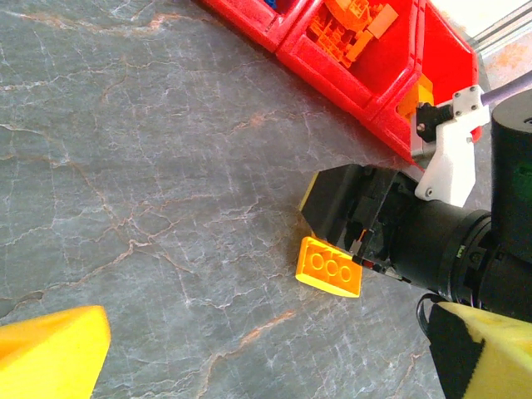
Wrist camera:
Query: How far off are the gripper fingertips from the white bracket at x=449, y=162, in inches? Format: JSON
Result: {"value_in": 6.8}
